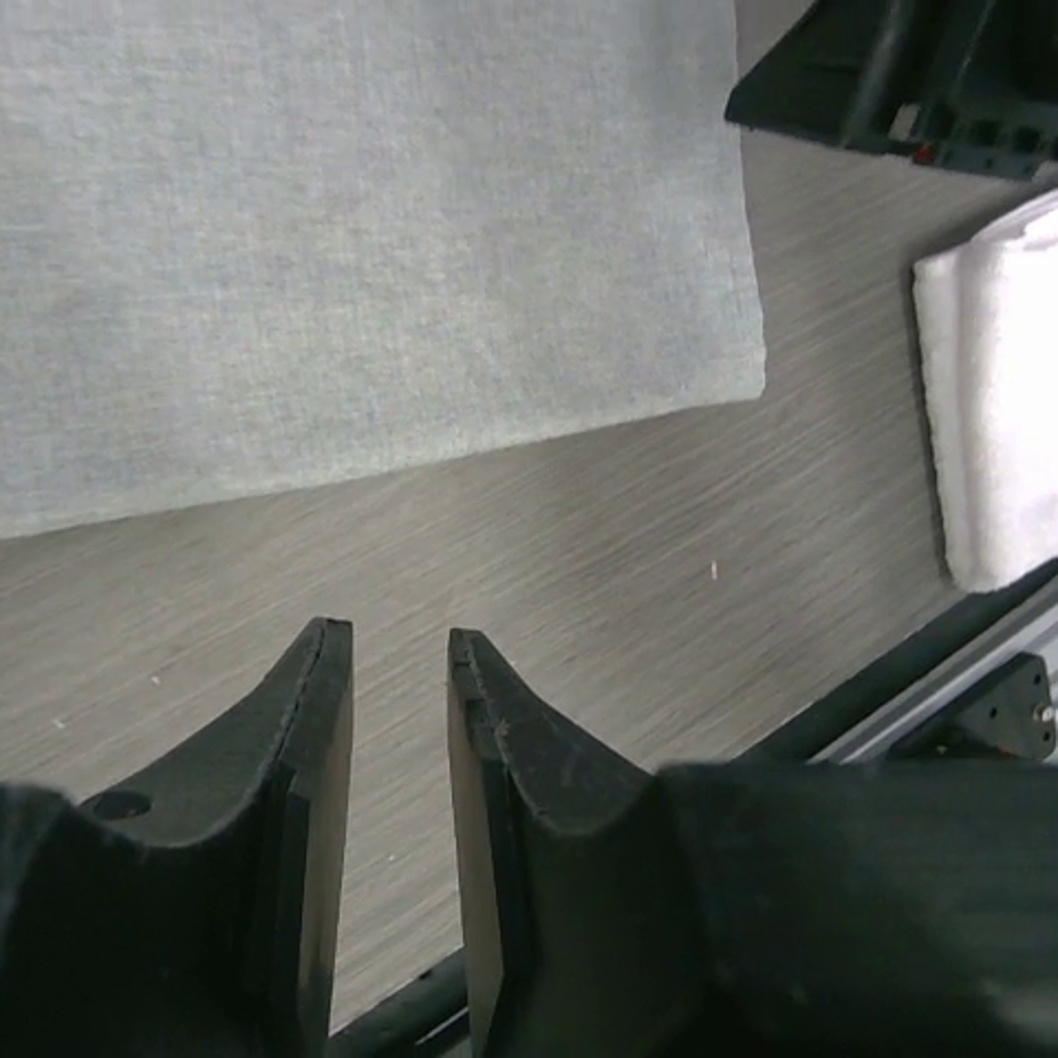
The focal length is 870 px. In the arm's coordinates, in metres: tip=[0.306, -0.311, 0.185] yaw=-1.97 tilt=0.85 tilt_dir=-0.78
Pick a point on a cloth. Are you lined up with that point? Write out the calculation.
Cloth: pixel (1019, 331)
Spot straight below the gripper: (212, 536)
Offset right in the image: about 0.378 m
Offset up in the image: about 0.087 m
Image right, in the arm's axes = (cos(yaw), sin(yaw)) = (cos(-1.97), sin(-1.97)) = (-0.389, -0.921)
Image up, in the arm's axes = (-sin(yaw), cos(yaw)) = (0.921, -0.389)
Move = offset right * image right + offset up * image up = 0.378 * (-0.389, -0.921) + 0.087 * (0.921, -0.389) = (-0.067, -0.382) m
New position = tip + move = (0.306, -0.311) + (-0.067, -0.382) = (0.239, -0.693) m
Length of the move = sqrt((-0.067)^2 + (-0.382)^2) = 0.388 m
Lined up (within 0.02 m)? 0.388 >= 0.02, so no
